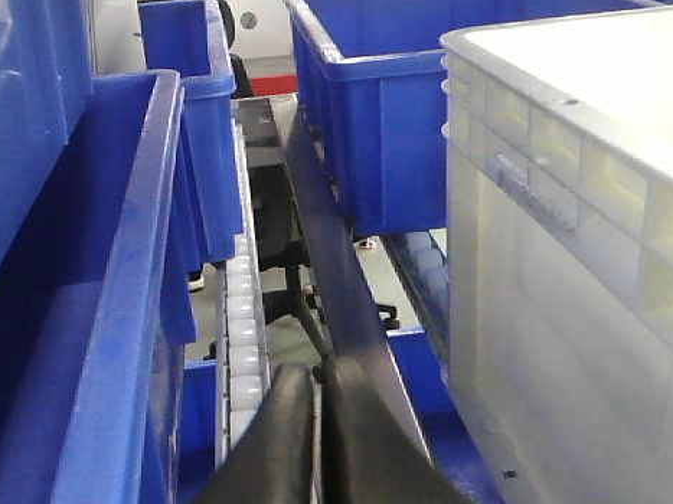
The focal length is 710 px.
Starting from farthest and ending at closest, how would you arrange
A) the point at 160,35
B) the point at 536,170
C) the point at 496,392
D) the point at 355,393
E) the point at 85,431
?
1. the point at 160,35
2. the point at 496,392
3. the point at 536,170
4. the point at 85,431
5. the point at 355,393

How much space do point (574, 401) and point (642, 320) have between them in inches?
2.98

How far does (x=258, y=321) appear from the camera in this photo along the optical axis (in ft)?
1.815

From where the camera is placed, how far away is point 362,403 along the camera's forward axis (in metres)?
0.100

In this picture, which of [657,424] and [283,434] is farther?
[657,424]

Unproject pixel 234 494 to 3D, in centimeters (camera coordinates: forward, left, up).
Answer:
(7.8, 1.1, -2.6)

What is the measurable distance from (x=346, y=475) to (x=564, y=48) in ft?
1.132

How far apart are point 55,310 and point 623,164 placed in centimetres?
42.9

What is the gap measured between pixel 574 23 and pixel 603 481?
23.1 cm

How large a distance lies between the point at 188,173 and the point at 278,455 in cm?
50.0

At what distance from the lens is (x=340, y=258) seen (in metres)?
0.562

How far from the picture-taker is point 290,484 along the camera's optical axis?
0.263 ft

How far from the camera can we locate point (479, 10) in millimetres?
990

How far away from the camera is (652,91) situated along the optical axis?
1.314 ft

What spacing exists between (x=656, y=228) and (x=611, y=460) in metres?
0.101

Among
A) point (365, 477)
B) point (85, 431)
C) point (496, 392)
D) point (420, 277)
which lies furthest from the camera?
point (420, 277)

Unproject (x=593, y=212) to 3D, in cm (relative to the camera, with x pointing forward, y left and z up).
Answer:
(23.7, -8.4, 1.3)

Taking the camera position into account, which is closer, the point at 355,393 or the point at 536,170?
the point at 355,393

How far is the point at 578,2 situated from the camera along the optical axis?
0.829 metres

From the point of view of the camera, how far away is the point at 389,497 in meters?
0.078

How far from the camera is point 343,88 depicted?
58.9 centimetres

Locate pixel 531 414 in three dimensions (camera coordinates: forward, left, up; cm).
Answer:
(33.4, -8.9, -7.4)

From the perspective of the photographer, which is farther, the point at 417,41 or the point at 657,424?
the point at 417,41
